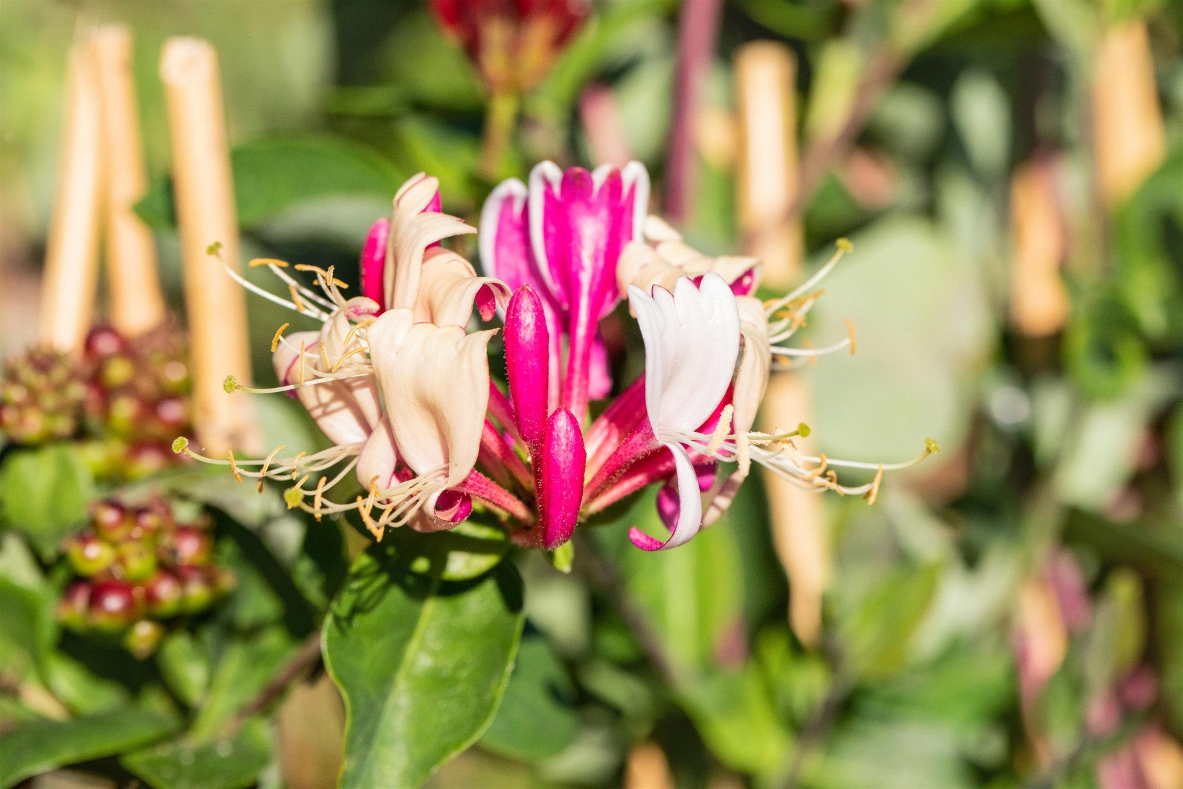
> Tell me the distance between the camera and the unopened pink flower bud near (528, 363). Report lengths in centimeters.
15.4 cm.
> For my depth test, please say which of the cream colored petal near (433, 392) and the green leaf near (285, 179) is the farther object.
The green leaf.
> What depth would a depth sensor at the camera report for the berry cluster near (139, 573)? Report lengths in centimeters.
19.1 cm.
